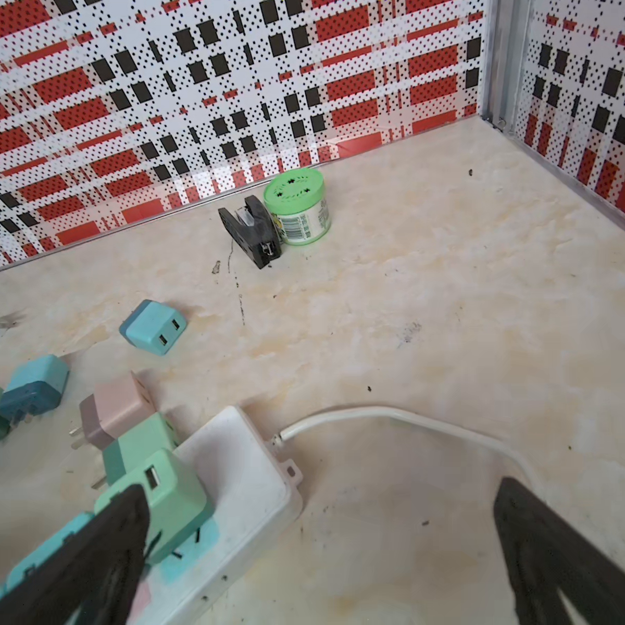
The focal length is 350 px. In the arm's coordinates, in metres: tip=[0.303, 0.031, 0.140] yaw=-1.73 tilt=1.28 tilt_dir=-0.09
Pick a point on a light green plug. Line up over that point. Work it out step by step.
Light green plug: pixel (163, 498)
Spot straight below the gripper: (372, 595)
Gap right in the picture ~ -0.088 m
Gap up in the picture ~ 0.028 m
Picture right, in the arm's axes = (cos(yaw), sin(yaw)) = (cos(-1.73), sin(-1.73)) = (-0.159, -0.987)
Picture up, in the arm's axes = (-sin(yaw), cos(yaw)) = (0.987, -0.159)
Move = gap right * picture right + gap up * picture up = -0.088 * (-0.159, -0.987) + 0.028 * (0.987, -0.159) = (0.042, 0.082) m
Target = tip + move = (0.303, 0.031) + (0.042, 0.082) = (0.345, 0.113) m
Length of the move = sqrt(0.042**2 + 0.082**2) = 0.092 m
Already lined up (within 0.02 m)? 0.092 >= 0.02, so no
